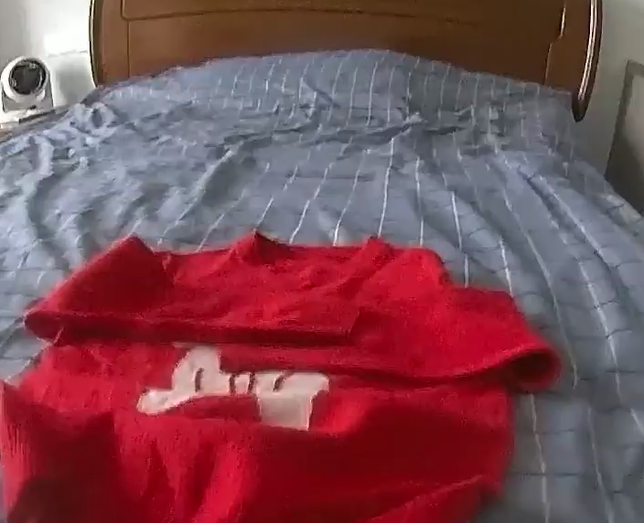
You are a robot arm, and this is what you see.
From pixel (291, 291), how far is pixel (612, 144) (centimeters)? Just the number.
192

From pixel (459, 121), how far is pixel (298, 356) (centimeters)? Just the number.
122

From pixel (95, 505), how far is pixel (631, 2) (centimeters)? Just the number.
227

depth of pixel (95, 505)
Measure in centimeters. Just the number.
28

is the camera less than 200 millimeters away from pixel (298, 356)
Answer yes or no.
No

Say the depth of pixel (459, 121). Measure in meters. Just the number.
1.48

